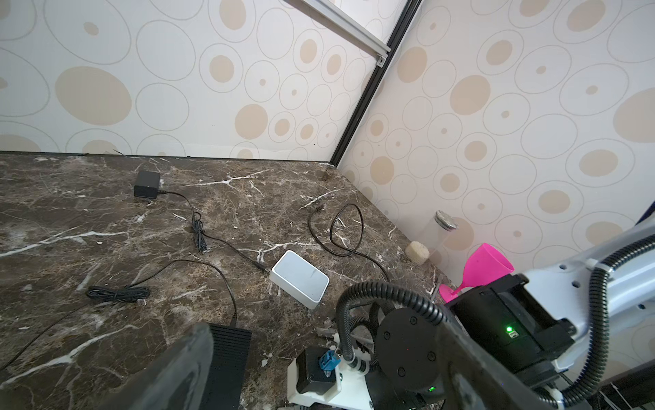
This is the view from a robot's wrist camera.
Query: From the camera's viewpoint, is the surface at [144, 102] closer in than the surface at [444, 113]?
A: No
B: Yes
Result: B: Yes
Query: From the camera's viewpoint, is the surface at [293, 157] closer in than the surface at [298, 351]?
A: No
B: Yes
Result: A: No
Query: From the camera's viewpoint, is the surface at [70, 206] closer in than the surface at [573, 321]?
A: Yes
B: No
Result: B: No
